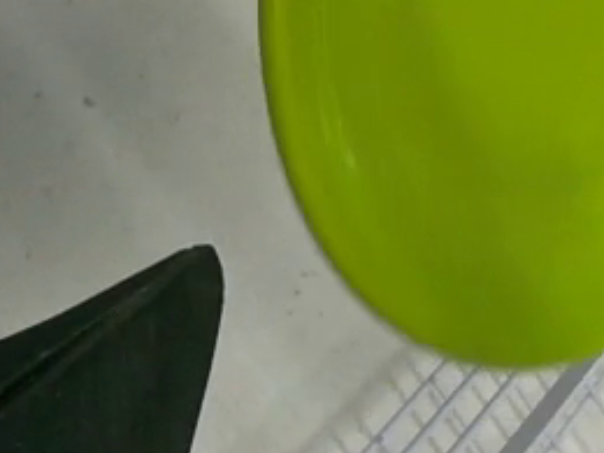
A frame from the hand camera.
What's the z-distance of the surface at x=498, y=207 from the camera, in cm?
approximately 16.5 centimetres
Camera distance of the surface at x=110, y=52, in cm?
approximately 32.0 centimetres
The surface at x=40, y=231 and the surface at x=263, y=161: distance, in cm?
approximately 8.0 centimetres
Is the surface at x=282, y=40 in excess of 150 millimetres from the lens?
no
